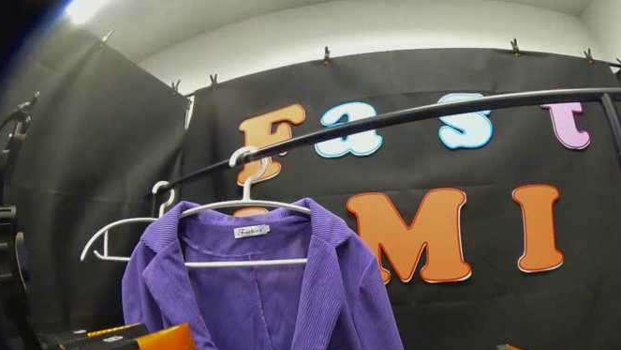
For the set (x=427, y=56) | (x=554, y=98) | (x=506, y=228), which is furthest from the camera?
(x=427, y=56)

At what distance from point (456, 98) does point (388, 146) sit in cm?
35.1

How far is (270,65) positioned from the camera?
5.140 ft

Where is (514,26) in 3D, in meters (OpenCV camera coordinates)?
(1.239, -1.272, 1.514)

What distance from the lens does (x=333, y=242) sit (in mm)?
467

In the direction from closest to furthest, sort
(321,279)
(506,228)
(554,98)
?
1. (554,98)
2. (321,279)
3. (506,228)

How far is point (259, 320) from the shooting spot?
45.3cm

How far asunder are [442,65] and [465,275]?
3.126 ft

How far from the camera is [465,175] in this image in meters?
0.92

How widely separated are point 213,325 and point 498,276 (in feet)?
2.78

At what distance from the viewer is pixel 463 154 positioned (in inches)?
37.19

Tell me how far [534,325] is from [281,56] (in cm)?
205.2

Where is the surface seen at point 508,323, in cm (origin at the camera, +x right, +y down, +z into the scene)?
(60.7, 53.8, 69.6)

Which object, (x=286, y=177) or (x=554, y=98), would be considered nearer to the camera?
(x=554, y=98)

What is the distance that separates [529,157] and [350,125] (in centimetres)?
83.8

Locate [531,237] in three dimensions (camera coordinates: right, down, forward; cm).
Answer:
(71.4, 21.9, 76.7)

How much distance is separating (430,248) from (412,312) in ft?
0.82

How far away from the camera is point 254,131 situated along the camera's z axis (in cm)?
125.4

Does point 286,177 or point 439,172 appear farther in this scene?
point 286,177

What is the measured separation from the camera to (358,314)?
18.01 inches

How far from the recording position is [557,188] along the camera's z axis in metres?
0.78

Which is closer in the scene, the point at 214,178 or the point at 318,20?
the point at 214,178

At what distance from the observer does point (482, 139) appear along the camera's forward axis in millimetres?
937
